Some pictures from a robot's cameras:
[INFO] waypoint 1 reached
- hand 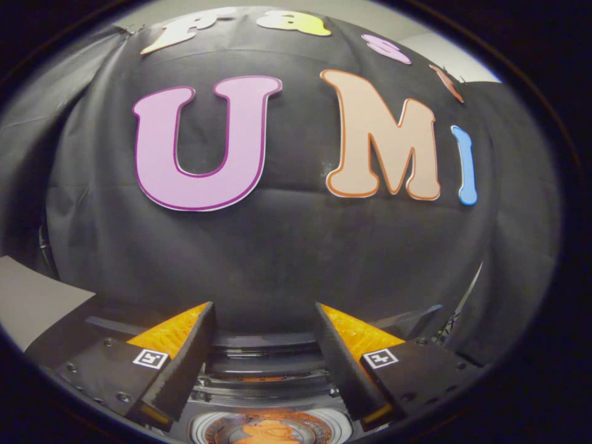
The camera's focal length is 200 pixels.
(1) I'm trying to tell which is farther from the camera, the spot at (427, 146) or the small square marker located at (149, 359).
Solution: the spot at (427, 146)
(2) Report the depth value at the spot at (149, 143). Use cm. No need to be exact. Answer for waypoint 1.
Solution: around 28 centimeters
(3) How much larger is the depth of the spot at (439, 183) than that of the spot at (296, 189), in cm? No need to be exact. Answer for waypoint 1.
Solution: around 6 centimeters
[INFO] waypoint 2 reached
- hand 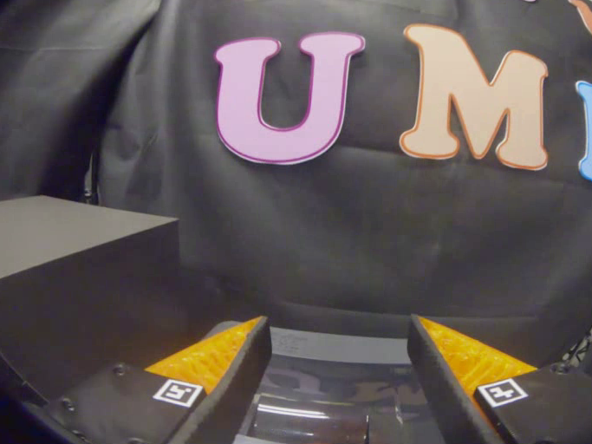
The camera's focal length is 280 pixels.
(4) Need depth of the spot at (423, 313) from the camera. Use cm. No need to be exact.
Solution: around 52 centimeters
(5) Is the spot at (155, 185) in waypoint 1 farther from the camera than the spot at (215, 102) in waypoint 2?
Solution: no
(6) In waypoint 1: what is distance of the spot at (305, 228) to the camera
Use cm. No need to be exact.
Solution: around 36 centimeters
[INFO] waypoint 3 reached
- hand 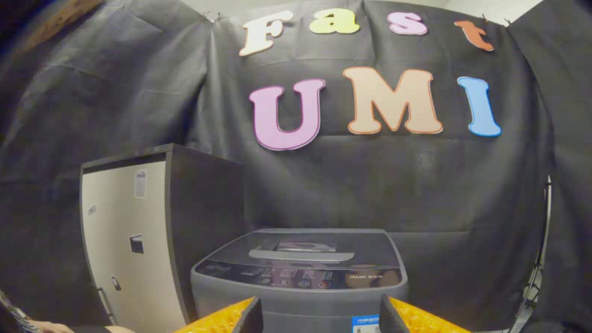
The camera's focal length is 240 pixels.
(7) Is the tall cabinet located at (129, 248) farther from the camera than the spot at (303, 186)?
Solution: no
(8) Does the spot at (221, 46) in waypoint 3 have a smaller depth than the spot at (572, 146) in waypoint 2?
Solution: no
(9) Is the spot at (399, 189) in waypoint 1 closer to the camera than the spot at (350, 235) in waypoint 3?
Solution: yes
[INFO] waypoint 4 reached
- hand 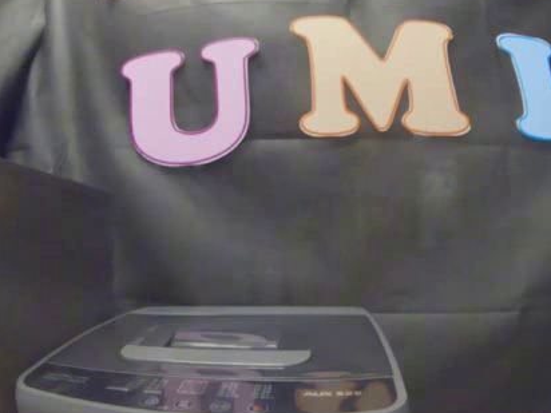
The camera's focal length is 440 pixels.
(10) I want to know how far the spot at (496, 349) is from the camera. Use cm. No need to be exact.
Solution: around 73 centimeters
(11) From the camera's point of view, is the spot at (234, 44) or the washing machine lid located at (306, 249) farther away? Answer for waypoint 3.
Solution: the spot at (234, 44)
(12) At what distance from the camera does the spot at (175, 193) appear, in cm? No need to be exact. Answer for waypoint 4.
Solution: around 86 centimeters
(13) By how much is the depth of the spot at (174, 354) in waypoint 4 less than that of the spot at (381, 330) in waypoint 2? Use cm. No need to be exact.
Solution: 13 centimeters
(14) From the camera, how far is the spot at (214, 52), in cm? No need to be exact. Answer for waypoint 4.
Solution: around 83 centimeters
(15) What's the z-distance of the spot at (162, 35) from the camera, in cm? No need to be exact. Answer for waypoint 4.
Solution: around 88 centimeters
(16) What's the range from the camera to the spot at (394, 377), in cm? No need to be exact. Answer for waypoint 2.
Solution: around 31 centimeters
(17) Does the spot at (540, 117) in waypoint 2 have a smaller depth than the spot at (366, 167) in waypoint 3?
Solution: yes
